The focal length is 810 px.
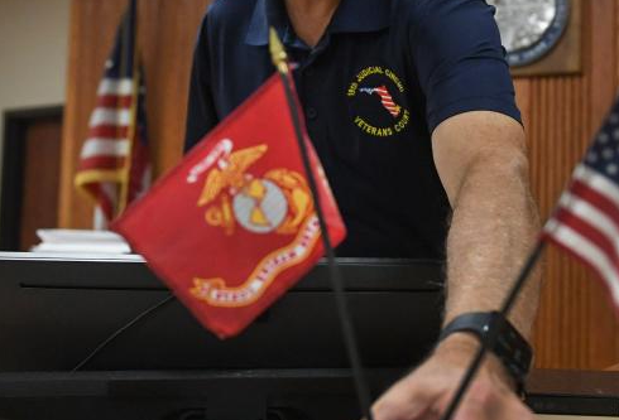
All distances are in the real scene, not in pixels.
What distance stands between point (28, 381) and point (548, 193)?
276cm

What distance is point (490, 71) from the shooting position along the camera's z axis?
1126 millimetres

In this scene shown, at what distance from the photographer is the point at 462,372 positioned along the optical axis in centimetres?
60

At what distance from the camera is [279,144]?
2.01ft

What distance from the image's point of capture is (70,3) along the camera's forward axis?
5753 mm

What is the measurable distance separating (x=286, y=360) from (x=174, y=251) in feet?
0.88

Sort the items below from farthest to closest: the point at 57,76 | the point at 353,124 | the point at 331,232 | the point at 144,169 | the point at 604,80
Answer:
1. the point at 57,76
2. the point at 144,169
3. the point at 604,80
4. the point at 353,124
5. the point at 331,232

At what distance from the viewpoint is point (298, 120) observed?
59 cm

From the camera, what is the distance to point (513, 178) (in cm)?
90

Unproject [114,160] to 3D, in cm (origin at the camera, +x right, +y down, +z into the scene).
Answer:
(-107, -28, 455)

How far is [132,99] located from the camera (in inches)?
178

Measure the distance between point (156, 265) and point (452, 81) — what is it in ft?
2.11

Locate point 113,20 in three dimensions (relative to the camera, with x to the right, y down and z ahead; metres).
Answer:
(-1.20, -1.16, 5.00)

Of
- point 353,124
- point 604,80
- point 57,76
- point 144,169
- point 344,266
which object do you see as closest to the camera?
point 344,266

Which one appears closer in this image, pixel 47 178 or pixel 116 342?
pixel 116 342

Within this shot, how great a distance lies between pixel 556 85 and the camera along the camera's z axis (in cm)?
324

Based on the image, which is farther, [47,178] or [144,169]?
[47,178]

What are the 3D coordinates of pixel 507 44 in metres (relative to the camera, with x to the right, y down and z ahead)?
(0.83, -0.70, 3.33)

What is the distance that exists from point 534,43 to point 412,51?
216 centimetres

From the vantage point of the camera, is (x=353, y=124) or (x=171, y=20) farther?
(x=171, y=20)

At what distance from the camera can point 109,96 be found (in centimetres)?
456

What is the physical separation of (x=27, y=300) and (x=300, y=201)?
14.8 inches

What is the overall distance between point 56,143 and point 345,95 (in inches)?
200
